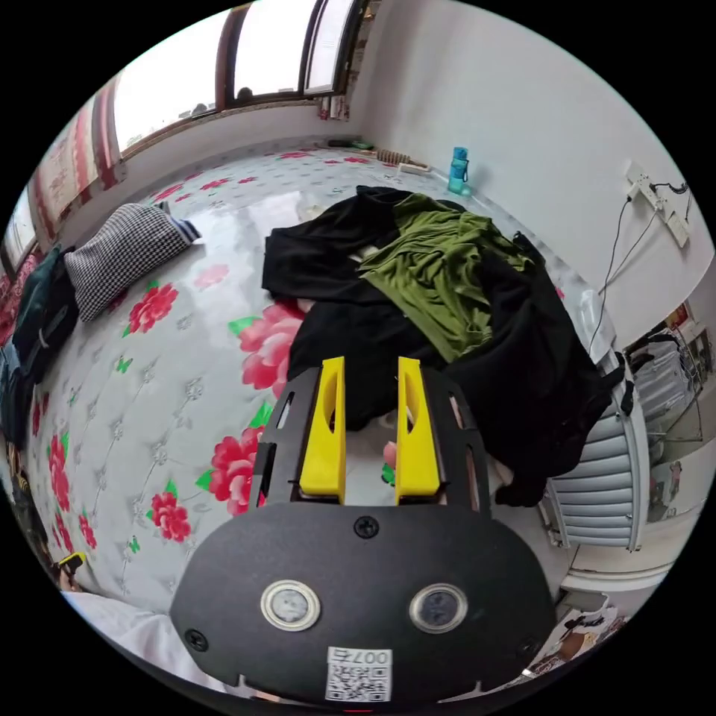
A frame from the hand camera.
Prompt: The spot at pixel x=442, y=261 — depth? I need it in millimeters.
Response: 275 millimeters

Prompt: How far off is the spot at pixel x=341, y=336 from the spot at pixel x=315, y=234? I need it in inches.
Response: 11 inches

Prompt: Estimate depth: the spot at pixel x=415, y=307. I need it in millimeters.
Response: 272 millimeters

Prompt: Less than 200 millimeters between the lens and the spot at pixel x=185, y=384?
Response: no

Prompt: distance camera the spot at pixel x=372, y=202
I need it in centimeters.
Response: 37 centimeters

